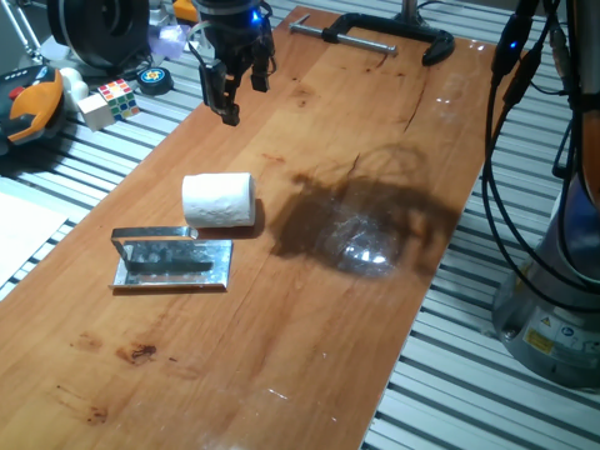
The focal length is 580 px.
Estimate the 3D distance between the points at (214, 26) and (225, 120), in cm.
13.5
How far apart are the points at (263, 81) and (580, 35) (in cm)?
47.3
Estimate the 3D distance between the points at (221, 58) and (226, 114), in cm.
7.8
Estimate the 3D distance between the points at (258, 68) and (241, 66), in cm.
8.1
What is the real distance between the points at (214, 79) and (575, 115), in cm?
42.8
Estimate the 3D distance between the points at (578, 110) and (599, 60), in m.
0.051
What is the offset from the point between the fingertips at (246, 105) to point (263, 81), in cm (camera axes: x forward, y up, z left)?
1.0, 3.7, -2.3
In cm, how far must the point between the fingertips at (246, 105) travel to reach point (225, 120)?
5.3
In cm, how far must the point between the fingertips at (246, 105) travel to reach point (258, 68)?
5.6
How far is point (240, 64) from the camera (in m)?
0.753
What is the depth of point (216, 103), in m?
0.756
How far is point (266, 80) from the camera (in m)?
0.843
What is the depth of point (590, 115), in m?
0.495
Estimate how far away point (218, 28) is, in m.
0.706
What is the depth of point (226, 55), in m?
0.734
